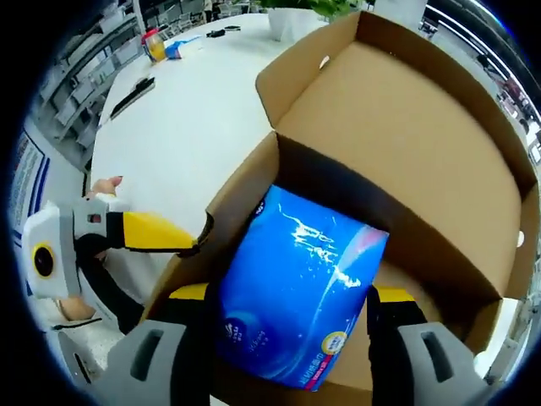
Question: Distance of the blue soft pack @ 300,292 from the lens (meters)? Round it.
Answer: ~0.09 meters

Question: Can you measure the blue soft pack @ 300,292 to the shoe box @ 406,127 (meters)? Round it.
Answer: ~0.13 meters

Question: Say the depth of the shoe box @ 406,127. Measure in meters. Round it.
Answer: ~0.09 meters

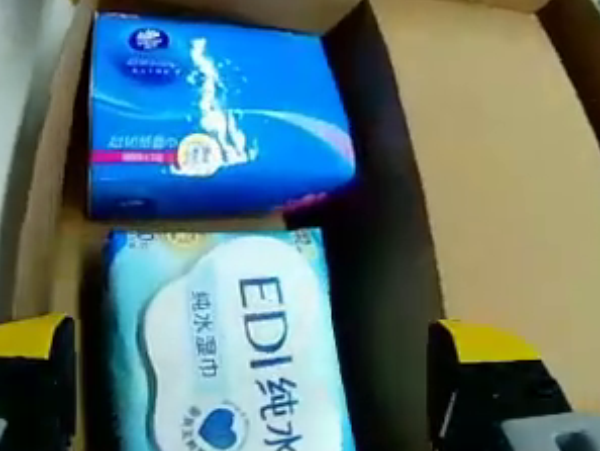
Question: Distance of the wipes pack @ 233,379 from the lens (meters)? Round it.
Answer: ~0.15 meters

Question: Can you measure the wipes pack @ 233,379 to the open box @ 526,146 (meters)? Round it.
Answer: ~0.18 meters

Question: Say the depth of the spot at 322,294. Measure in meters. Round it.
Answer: ~0.18 meters

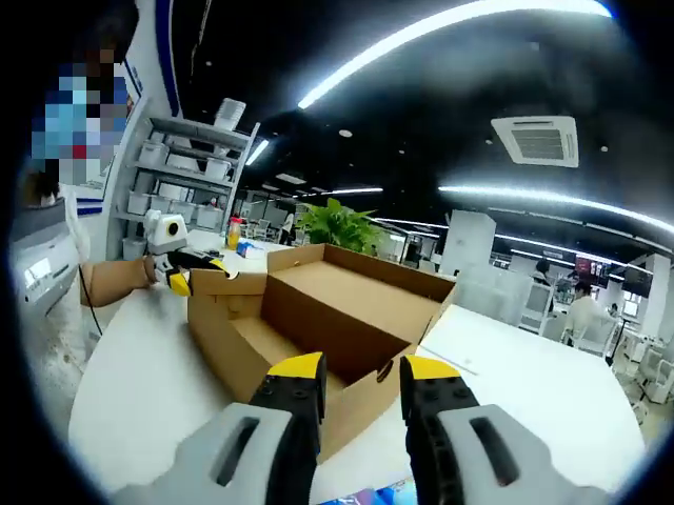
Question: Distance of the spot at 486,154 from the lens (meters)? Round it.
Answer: ~2.49 meters

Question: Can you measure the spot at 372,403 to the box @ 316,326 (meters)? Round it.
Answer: ~0.16 meters

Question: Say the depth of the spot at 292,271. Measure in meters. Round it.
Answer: ~0.41 meters

